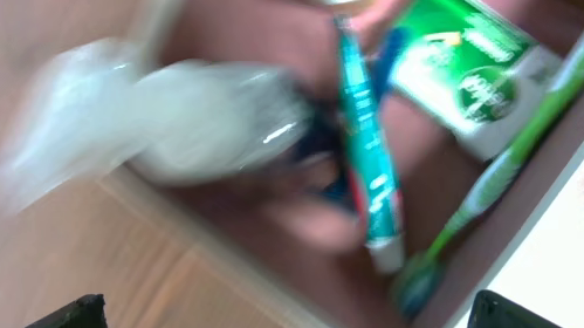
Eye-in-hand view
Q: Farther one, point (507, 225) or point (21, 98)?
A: Point (21, 98)
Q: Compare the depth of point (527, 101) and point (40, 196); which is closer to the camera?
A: Point (527, 101)
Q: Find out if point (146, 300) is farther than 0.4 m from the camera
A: No
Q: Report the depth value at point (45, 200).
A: 0.353 m
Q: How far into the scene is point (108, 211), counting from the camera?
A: 0.324 m
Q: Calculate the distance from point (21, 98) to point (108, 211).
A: 0.155 m
